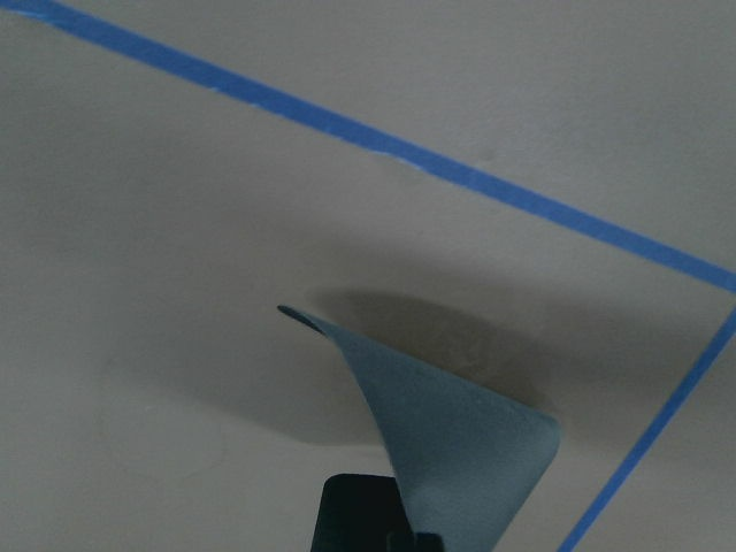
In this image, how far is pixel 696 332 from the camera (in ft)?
0.97

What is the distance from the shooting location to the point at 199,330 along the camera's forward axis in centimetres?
27.0

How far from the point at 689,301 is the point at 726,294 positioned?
20mm

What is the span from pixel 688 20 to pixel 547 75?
63 millimetres

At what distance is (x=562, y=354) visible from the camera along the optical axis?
0.964 feet

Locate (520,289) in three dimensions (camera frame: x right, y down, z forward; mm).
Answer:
(79, 8, 275)

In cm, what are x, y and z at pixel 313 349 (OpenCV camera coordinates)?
(-2.9, 3.9, 28.0)

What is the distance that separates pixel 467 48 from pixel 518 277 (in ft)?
0.37

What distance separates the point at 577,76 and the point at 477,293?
0.365 feet

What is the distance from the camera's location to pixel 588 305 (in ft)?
0.92

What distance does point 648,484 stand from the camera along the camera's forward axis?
33.8cm

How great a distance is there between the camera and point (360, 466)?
1.035ft

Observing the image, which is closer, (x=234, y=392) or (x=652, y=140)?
(x=652, y=140)

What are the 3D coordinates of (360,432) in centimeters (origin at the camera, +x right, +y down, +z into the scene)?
(-0.4, 9.2, 30.6)

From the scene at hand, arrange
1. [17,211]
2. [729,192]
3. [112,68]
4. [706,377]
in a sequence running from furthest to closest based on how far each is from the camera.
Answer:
[706,377]
[729,192]
[17,211]
[112,68]

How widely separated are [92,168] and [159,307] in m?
0.07

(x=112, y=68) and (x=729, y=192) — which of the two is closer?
(x=112, y=68)

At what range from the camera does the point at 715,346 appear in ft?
0.97

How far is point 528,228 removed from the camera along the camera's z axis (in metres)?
0.26

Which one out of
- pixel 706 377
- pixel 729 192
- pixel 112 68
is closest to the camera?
pixel 112 68

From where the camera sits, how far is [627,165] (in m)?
0.25

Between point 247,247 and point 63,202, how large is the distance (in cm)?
8.3
